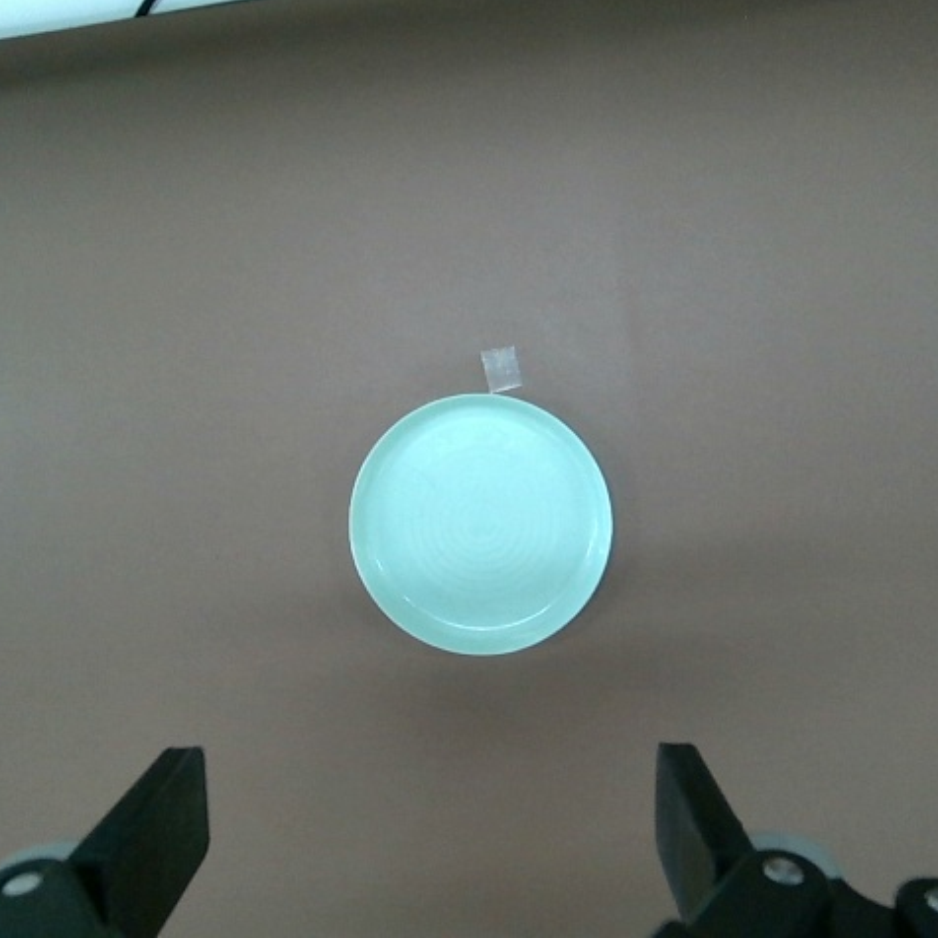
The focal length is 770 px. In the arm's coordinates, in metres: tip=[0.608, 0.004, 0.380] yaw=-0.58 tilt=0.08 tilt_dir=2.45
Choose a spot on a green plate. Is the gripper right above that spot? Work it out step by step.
Green plate: at (479, 499)
Spot straight below the gripper: (507, 518)
Error right in the picture ~ -0.020 m
Error up in the picture ~ 0.013 m
Picture right, in the arm's axes = (cos(yaw), sin(yaw)) = (cos(-0.58), sin(-0.58)) = (0.836, -0.548)
Picture up, in the arm's axes = (-sin(yaw), cos(yaw)) = (0.548, 0.836)
Move = error right * picture right + error up * picture up = -0.020 * (0.836, -0.548) + 0.013 * (0.548, 0.836) = (-0.010, 0.022) m
New position = tip + move = (0.608, 0.004) + (-0.010, 0.022) = (0.598, 0.026) m
Distance to move = sqrt((-0.010)**2 + 0.022**2) = 0.024 m
Lined up (within 0.02 m)? 0.024 >= 0.02, so no
